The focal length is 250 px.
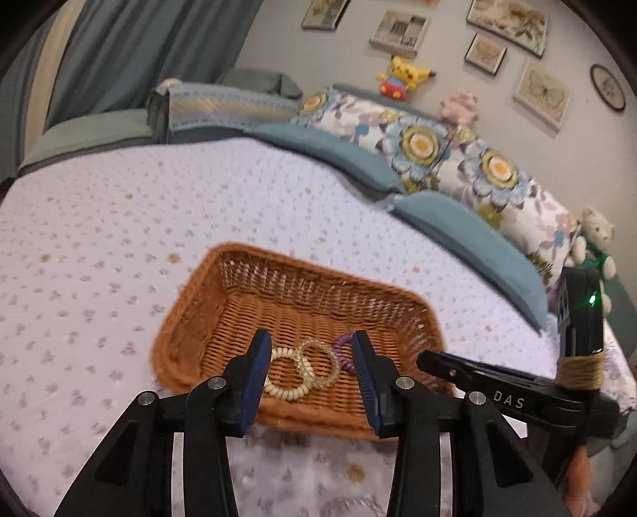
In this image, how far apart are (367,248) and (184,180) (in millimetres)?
451

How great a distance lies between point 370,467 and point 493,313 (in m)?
0.500

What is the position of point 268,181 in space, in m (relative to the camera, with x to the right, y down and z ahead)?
(-0.121, -0.247, 0.628)

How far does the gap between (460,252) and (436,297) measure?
24.4 cm

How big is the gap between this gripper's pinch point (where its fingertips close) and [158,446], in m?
0.095

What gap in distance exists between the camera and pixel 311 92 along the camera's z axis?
1.265m

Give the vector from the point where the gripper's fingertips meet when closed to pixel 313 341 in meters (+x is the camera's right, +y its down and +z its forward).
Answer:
(0.000, 0.037, 0.121)

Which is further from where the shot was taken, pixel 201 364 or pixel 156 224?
pixel 156 224

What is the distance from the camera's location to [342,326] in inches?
12.01

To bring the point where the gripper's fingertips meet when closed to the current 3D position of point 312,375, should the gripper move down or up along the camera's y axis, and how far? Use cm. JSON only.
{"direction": "down", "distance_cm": 6.6}

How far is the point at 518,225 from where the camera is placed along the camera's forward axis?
2.041 ft

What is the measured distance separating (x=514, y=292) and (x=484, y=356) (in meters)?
0.296

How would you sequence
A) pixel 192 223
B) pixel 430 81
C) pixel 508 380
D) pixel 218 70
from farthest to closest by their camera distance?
pixel 218 70 → pixel 430 81 → pixel 192 223 → pixel 508 380

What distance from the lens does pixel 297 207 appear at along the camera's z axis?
0.585m

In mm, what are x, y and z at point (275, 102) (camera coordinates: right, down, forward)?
(-185, -834, 986)

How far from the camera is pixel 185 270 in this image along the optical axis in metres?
0.300

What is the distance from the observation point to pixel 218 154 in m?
0.696

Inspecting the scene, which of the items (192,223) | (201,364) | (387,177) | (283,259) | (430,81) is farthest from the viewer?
(430,81)

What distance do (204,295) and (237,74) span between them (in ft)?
6.622

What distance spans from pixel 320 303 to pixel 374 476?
216 mm

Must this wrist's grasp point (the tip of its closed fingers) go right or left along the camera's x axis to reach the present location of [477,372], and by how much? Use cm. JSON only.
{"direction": "right", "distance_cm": 10.3}

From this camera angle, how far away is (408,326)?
0.308m

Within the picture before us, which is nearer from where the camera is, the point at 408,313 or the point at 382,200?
the point at 408,313

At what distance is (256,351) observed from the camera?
99 millimetres

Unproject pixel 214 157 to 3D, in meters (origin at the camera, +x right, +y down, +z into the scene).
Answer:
(-0.309, -0.361, 0.668)

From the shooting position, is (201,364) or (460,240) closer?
(201,364)

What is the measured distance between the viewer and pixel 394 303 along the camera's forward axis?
311 millimetres
